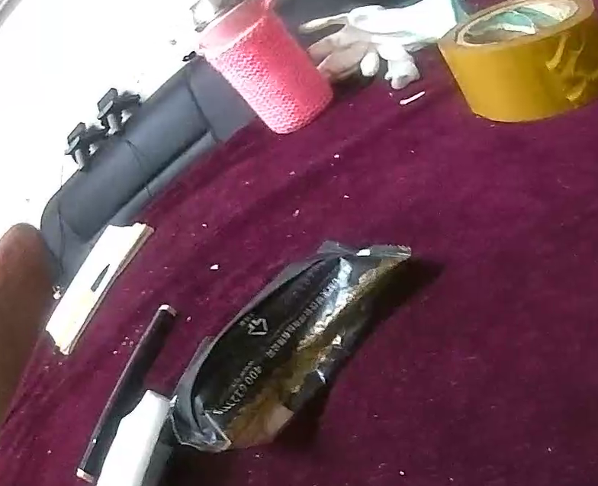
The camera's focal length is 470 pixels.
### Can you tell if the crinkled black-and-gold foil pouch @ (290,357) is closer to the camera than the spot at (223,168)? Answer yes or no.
Yes.

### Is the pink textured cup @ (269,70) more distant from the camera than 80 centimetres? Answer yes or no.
No.

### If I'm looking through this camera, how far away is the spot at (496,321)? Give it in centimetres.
17.1

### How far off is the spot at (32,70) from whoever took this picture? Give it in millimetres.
1495

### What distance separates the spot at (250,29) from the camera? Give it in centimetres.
42.4

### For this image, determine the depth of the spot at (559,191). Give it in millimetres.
199

